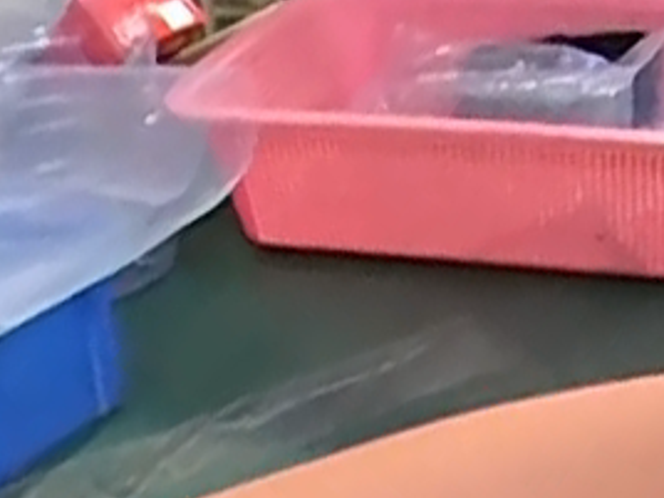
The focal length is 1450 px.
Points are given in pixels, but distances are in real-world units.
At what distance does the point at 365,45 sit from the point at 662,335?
0.26 meters

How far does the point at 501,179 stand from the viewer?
0.61 meters

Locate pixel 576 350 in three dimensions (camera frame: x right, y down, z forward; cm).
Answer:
(10.3, 4.3, 60.6)

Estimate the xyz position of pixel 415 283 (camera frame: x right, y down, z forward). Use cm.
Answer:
(3.8, 1.6, 66.5)

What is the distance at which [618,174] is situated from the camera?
583 mm

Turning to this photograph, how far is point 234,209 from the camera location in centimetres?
68.1

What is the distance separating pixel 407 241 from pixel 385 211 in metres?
0.02

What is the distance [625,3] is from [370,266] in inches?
8.63

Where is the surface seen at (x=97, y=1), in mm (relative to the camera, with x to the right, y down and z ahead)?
(-113, -120, 716)

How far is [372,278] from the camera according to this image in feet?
2.20

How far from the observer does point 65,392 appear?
538 millimetres

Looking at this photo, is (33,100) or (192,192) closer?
(192,192)

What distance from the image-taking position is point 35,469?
0.54 meters

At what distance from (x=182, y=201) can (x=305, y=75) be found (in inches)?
10.28

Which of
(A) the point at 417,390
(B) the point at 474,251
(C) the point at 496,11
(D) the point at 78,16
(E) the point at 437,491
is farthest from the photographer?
(C) the point at 496,11

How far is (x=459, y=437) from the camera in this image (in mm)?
304

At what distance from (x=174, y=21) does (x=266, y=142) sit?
0.14 m

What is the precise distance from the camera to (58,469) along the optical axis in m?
0.54

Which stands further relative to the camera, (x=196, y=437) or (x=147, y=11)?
(x=147, y=11)

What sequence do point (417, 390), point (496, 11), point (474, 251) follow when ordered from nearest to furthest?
point (417, 390), point (474, 251), point (496, 11)

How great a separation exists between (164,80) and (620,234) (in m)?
0.21

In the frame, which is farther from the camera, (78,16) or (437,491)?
(78,16)

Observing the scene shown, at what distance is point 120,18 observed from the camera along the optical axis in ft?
2.32
